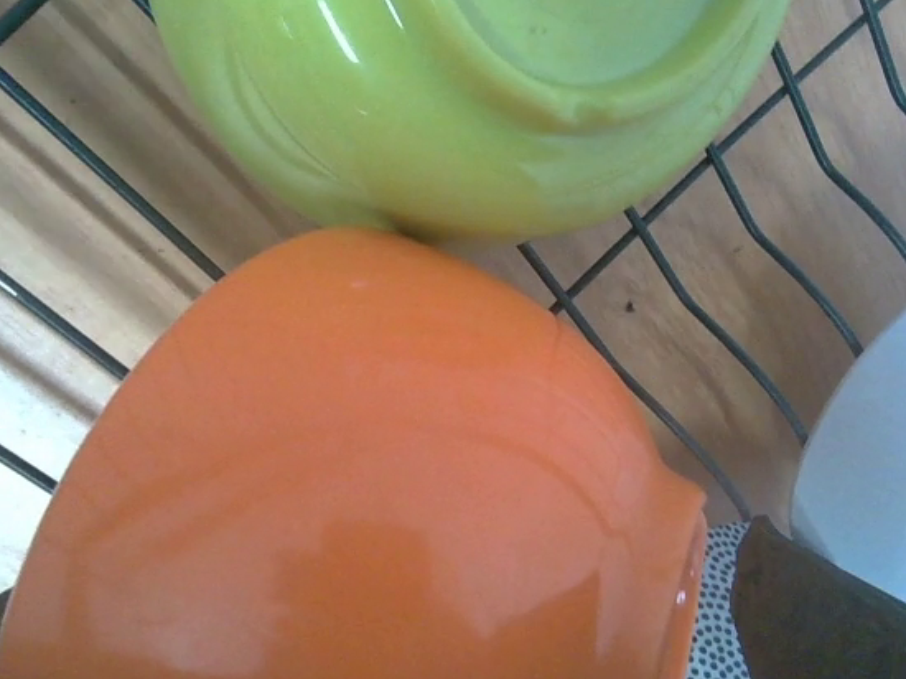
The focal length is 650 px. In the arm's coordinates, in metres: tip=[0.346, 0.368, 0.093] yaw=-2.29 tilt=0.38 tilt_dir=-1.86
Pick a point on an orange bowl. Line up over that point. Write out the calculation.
Orange bowl: pixel (353, 515)
Going straight down, the gripper lands at: (434, 574)
Offset right in the image ≈ -0.016 m
Offset up in the image ≈ 0.022 m
Image right, in the arm's axes = (cos(yaw), sin(yaw)) = (cos(-2.29), sin(-2.29)) = (-0.659, -0.752)
Image up, in the arm's axes = (-sin(yaw), cos(yaw)) = (0.752, -0.659)
Move = offset right · image right + offset up · image up = -0.016 · (-0.659, -0.752) + 0.022 · (0.752, -0.659) = (0.027, -0.002) m
New position = tip + move = (0.346, 0.368) + (0.027, -0.002) = (0.373, 0.366) m
Distance to move = √(0.027² + (-0.002)²) = 0.027 m
Lined up before the move (within 0.02 m)? 0.027 ≥ 0.02, so no
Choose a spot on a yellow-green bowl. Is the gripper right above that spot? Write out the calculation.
Yellow-green bowl: pixel (468, 86)
Going straight down, the gripper lands at: (434, 574)
Offset right in the image ≈ 0.009 m
Offset up in the image ≈ 0.067 m
Image right, in the arm's axes = (cos(yaw), sin(yaw)) = (cos(-2.29), sin(-2.29)) = (-0.659, -0.752)
Image up, in the arm's axes = (-sin(yaw), cos(yaw)) = (0.752, -0.659)
Move = offset right · image right + offset up · image up = 0.009 · (-0.659, -0.752) + 0.067 · (0.752, -0.659) = (0.044, -0.051) m
New position = tip + move = (0.346, 0.368) + (0.044, -0.051) = (0.390, 0.317) m
Distance to move = √(0.044² + (-0.051)²) = 0.067 m
Lined up (within 0.02 m)? 0.067 ≥ 0.02, so no
